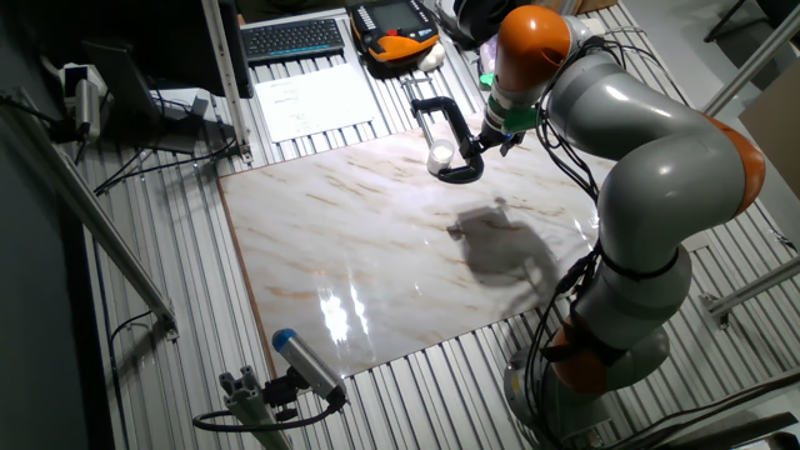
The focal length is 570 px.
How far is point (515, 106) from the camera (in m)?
1.102
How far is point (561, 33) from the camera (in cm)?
96.3
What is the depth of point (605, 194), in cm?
74.9
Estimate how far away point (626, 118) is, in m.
0.812
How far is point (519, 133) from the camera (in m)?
1.274
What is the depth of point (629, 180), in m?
0.717
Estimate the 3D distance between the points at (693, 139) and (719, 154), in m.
0.038
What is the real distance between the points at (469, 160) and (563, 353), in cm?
51.8
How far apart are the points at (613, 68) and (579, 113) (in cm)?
8.7
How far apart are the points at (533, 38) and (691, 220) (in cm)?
41.1
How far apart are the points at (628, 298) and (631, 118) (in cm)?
26.5
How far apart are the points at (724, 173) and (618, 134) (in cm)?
16.6
